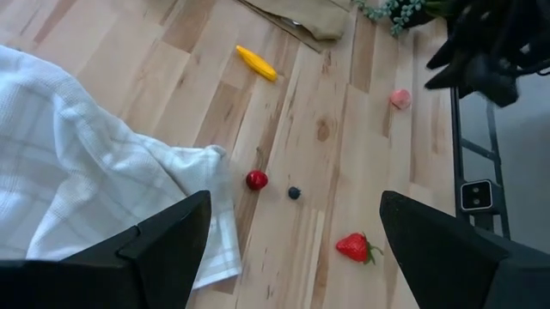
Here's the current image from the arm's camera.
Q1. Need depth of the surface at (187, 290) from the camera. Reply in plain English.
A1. The estimated depth of the surface at (187, 290) from the camera is 3.3 in.

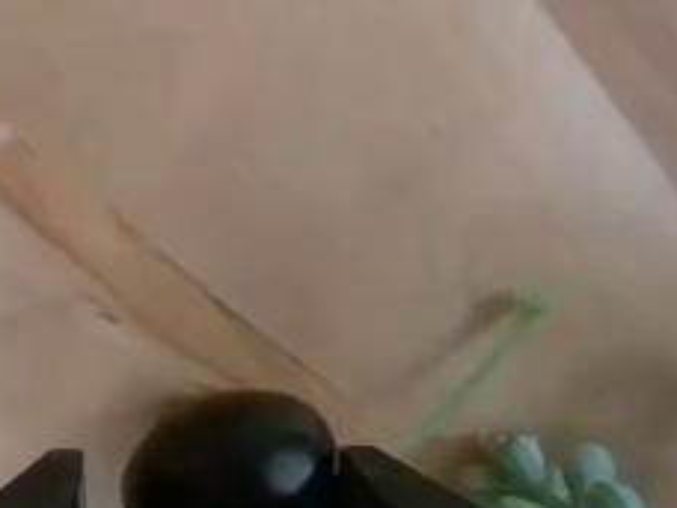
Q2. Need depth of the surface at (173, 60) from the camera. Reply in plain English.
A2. The estimated depth of the surface at (173, 60) from the camera is 3.8 in.

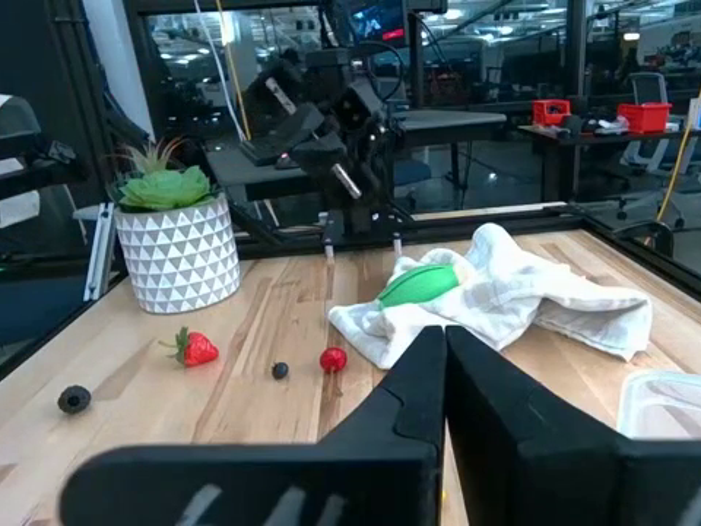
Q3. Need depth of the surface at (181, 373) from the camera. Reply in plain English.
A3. The estimated depth of the surface at (181, 373) from the camera is 18.7 in.

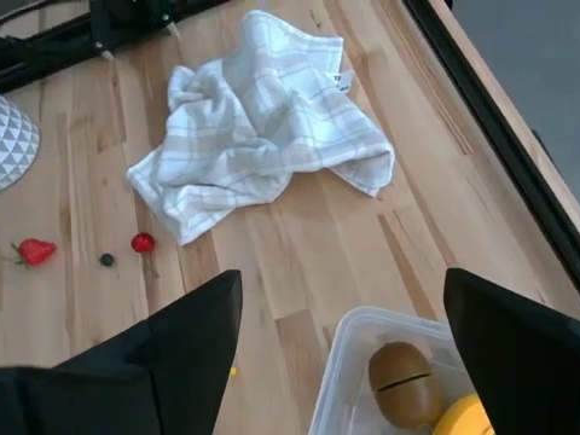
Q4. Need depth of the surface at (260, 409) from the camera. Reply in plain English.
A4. The estimated depth of the surface at (260, 409) from the camera is 14.6 in.

